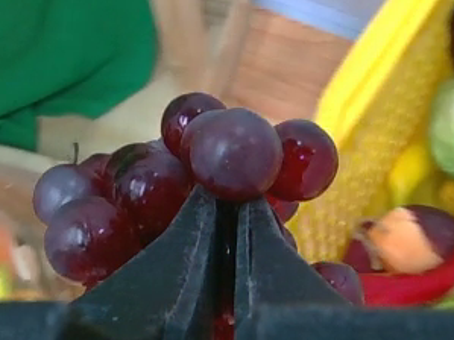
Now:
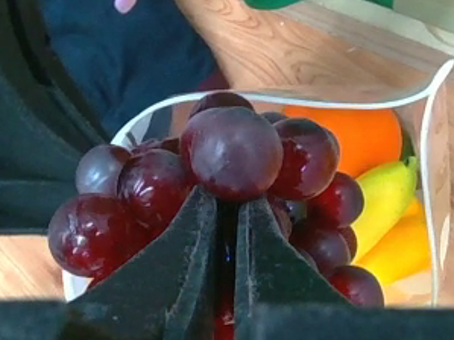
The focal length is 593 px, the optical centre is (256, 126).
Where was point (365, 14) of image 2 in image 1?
[4, 156]
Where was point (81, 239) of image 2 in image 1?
moved
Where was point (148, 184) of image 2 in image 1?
moved
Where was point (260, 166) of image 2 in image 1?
moved
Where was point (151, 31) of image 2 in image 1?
out of view
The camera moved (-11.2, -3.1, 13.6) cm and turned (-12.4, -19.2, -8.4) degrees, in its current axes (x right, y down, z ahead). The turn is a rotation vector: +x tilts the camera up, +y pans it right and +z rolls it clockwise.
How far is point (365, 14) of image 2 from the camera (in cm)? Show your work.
In image 1: (4, 156)
Lens distortion: small
Corrected for the turn = (4, 156) rotated by (12.4, 19.2, 8.4) degrees = (222, 8)
Disparity in x = 222 − 365 = -143 px
Pixels from centre = 222 − 256 = -34 px
Depth = (focal length × move right − pixels from centre × move ahead) ÷ disparity = (593 × (-11.2) − (-34) × 13.6) ÷ (-143) = (-6641.6 − (-462.4)) ÷ (-143) = -6179.2 ÷ (-143) = 43.2 cm
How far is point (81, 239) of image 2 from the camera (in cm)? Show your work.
In image 1: it moved, so can't triangulate
Depth ≈ 12.7 cm
